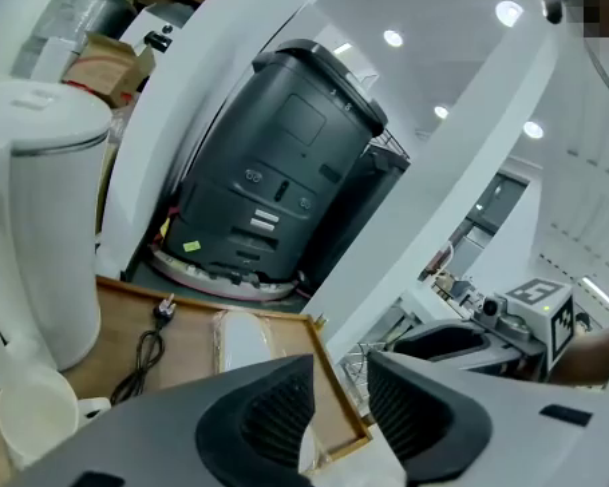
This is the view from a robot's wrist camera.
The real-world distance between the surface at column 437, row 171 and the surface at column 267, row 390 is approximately 32 inches.
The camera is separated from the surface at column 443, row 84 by 140 inches.
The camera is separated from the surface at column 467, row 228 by 190 inches.
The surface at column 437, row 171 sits 25 inches from the camera.
